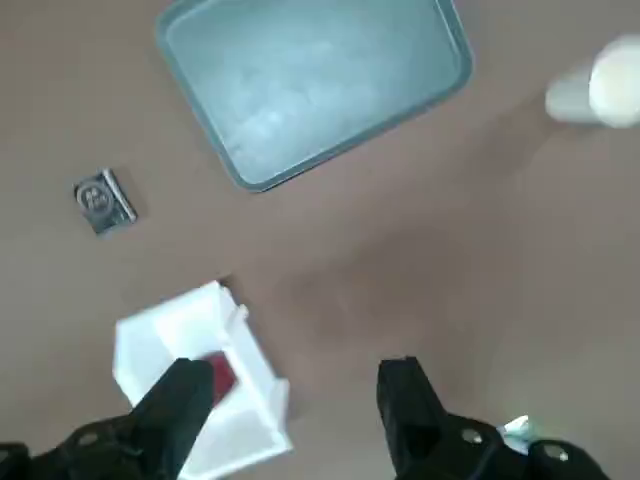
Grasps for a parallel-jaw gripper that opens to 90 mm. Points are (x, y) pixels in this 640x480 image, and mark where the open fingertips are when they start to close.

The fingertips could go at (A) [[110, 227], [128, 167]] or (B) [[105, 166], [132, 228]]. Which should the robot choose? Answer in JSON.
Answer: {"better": "B", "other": "finger_hits_object"}

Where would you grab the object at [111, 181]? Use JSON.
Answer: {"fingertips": [[82, 218], [135, 192]]}

